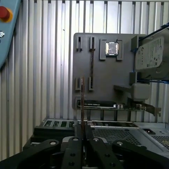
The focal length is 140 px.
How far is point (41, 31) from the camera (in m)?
0.393
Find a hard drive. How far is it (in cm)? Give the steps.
Position in the image: (152, 53)
Endpoints: (158, 80), (159, 31)
Apparent span = √((159 - 158)² + (80 - 31)²) = 49 px
Actual span ≈ 9.8 cm
Depth = focal length · actual span / apparent span = 140 · 9.8 / 49 = 28.0 cm
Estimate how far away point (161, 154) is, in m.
0.232
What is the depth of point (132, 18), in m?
0.388
